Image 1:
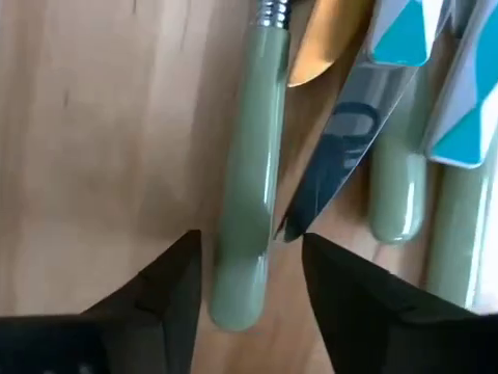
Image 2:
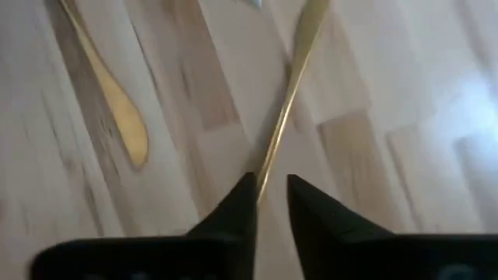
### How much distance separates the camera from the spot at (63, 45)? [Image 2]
15.0 centimetres

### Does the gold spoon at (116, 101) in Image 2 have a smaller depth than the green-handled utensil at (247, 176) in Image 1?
no

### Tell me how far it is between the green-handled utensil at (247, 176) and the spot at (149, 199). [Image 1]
3.4 centimetres

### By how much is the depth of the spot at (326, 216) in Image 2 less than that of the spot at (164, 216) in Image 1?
4.2 centimetres

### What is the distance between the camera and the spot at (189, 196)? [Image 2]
15.4 centimetres

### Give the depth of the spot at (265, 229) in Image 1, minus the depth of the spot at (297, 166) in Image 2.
-6.1 centimetres

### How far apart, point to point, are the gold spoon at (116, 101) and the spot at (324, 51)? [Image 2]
13.8 centimetres

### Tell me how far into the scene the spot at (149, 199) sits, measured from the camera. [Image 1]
10.8 centimetres

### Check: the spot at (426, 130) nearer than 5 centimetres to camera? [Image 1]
no

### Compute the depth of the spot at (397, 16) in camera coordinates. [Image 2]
18.1 centimetres

